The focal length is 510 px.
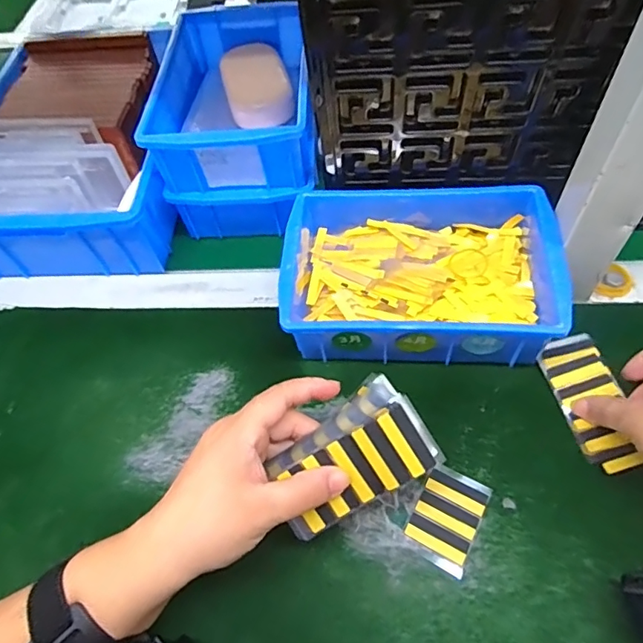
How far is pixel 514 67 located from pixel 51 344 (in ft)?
1.350

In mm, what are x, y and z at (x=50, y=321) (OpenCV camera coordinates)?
(-239, 0, 448)

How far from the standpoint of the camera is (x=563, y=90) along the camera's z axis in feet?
1.085

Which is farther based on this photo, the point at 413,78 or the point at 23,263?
the point at 23,263

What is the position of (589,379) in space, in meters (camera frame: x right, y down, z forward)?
(0.196, 0.043, 0.370)

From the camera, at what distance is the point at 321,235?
44.4cm

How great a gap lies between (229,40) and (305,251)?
9.81 inches

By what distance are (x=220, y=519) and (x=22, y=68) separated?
55.0 centimetres

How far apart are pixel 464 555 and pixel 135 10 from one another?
83.6 cm

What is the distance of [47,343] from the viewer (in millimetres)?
436

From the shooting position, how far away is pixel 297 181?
1.389 ft

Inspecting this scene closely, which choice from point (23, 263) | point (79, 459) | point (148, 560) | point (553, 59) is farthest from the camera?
point (23, 263)

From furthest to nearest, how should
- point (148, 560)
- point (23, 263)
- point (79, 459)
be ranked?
point (23, 263)
point (79, 459)
point (148, 560)

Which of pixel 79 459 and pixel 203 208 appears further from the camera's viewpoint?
pixel 203 208

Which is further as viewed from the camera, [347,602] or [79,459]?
[79,459]

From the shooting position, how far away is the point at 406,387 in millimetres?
382

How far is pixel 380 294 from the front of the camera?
1.277ft

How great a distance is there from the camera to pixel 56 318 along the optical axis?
449 millimetres

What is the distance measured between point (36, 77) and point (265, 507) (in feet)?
1.795

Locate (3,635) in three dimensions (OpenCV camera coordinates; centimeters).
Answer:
(-15.9, 15.7, 25.3)

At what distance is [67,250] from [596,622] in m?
0.496

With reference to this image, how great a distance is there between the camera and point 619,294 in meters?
0.412

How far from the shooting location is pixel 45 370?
423 millimetres
